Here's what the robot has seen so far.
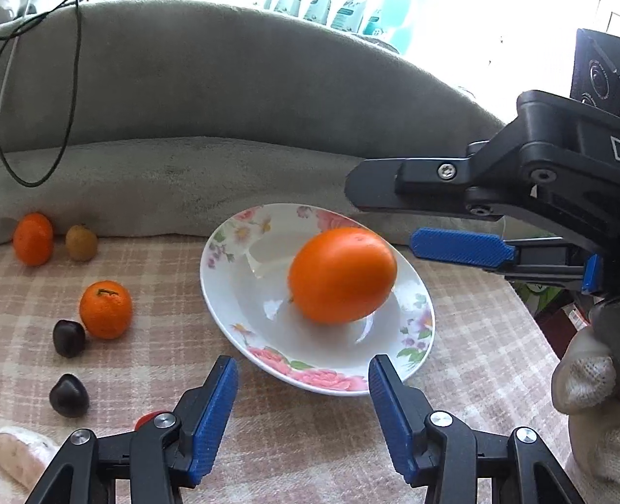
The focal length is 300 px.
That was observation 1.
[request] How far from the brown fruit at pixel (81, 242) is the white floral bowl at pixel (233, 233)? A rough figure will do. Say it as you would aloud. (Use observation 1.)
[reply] twelve centimetres
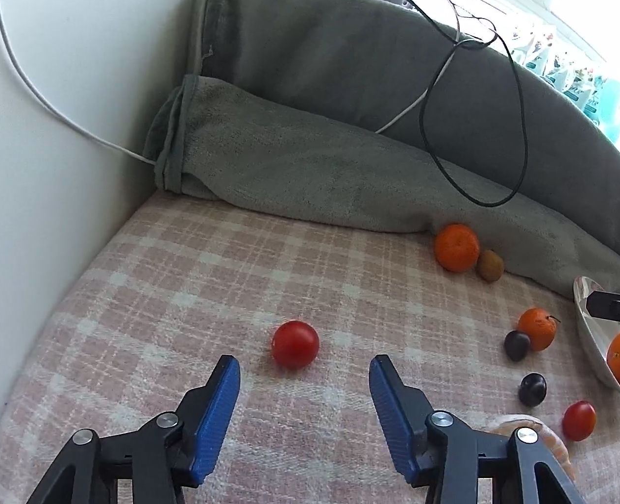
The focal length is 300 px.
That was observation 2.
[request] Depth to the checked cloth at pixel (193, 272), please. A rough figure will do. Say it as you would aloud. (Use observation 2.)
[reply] nineteen centimetres
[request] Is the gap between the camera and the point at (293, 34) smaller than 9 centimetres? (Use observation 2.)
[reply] nope
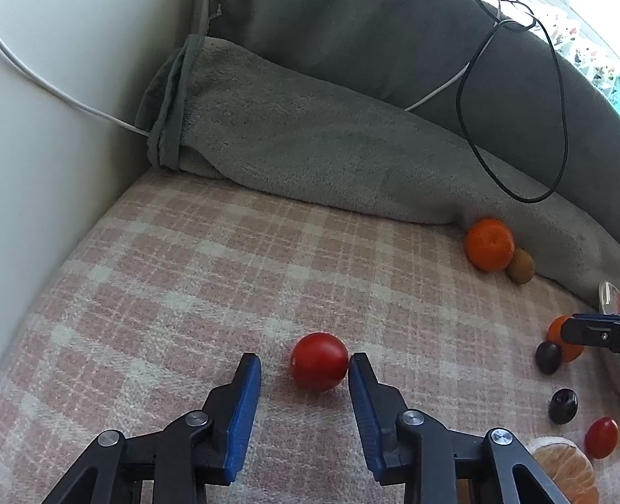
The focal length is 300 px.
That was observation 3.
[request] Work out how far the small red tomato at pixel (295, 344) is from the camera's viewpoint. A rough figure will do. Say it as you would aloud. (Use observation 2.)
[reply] fifteen centimetres
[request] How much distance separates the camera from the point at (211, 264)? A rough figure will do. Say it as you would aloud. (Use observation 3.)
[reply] sixteen centimetres
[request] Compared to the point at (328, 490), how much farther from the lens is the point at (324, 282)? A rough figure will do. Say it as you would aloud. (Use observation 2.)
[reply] ten centimetres
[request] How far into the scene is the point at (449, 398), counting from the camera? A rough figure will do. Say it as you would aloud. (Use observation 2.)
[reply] sixteen centimetres
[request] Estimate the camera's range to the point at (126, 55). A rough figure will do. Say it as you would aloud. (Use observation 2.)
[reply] fifteen centimetres
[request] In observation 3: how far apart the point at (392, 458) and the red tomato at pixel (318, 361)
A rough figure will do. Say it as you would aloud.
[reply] six centimetres
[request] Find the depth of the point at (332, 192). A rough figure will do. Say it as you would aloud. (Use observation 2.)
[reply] twenty-four centimetres
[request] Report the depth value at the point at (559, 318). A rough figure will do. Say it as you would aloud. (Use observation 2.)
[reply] twenty-four centimetres
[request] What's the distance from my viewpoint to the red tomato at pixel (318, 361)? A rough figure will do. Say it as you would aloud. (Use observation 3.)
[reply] eleven centimetres
